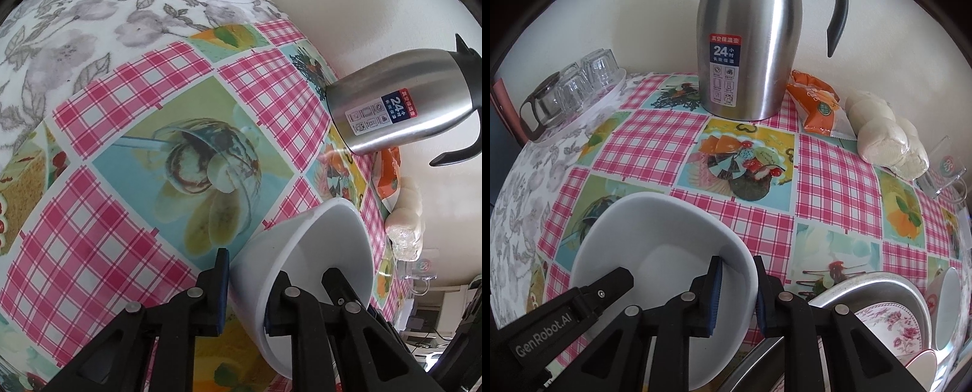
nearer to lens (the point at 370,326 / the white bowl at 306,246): the point at 370,326
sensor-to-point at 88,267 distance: 8.4 cm
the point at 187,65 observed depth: 13.4 cm
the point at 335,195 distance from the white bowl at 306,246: 9.8 cm
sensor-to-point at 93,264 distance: 8.6 cm
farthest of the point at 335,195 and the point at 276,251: the point at 335,195
